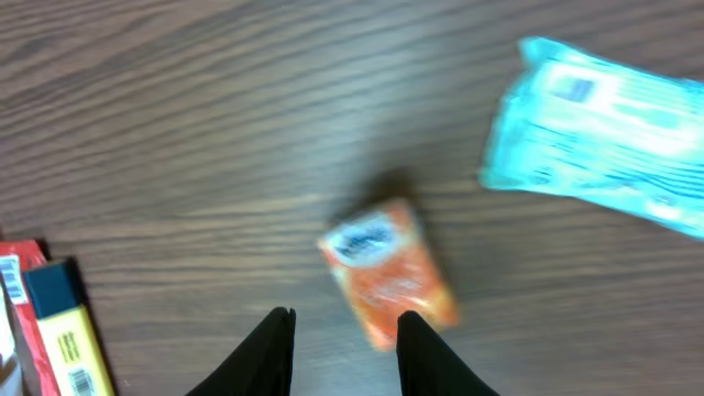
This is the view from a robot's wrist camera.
If the hand keeps moving straight where it points, how far until the fingertips are level with the orange packet at [387, 276], in centimeters? Format: JSON
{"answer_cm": 8.5}
The teal packet at [597, 139]: offset from the fingertips, in the hand frame, in centimeters? Format: JSON Use signs: + is right and down and forward.
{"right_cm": 12.1, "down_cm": -2.5, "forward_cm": 9.8}
left or right to line up w/ the orange packet at [387, 276]? Format: JSON
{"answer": "right"}
